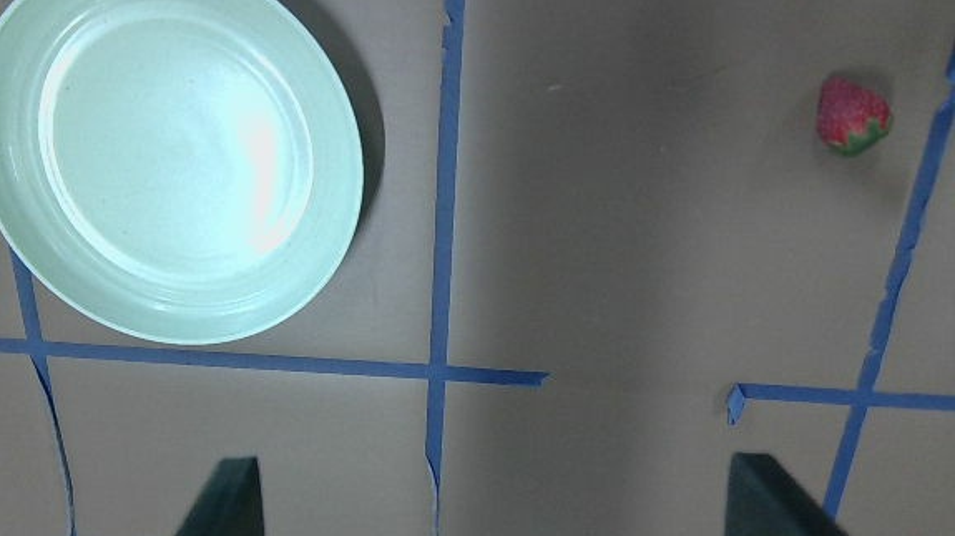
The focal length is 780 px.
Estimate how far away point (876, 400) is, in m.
0.431
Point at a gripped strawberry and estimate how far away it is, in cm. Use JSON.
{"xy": [852, 121], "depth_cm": 34.7}
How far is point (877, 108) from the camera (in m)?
0.346
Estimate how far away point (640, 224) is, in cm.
40.1
